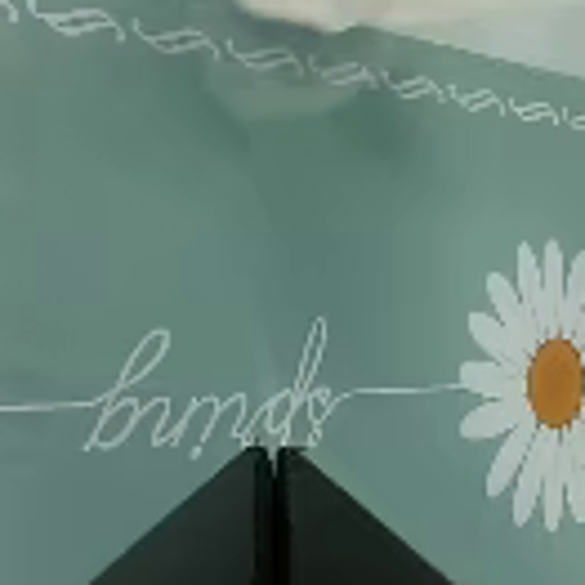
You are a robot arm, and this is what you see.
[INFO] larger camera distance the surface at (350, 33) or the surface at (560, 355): the surface at (560, 355)
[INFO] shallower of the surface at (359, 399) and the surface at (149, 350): the surface at (149, 350)
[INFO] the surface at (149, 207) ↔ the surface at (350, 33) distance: 11.1 cm
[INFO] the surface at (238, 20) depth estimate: 36.6 cm
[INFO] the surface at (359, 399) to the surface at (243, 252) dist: 7.3 cm
